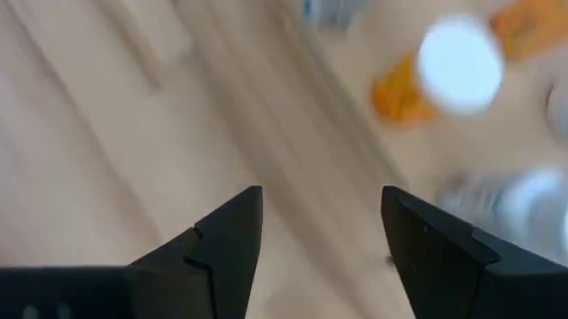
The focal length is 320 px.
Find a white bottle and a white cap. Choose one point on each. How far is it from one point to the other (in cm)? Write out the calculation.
White bottle: pixel (549, 213), depth ~ 14.3 cm
White cap: pixel (460, 61), depth ~ 15.6 cm
Offset across the image ~ 7.9 cm
Depth offset = 15.6 - 14.3 = 1.3 cm
Distance = sqrt(offset across the image**2 + depth offset**2) = sqrt(7.9**2 + 1.3**2) = 8.0 cm
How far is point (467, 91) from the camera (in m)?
0.154
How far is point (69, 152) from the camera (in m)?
0.318
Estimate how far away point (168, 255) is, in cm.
6.1
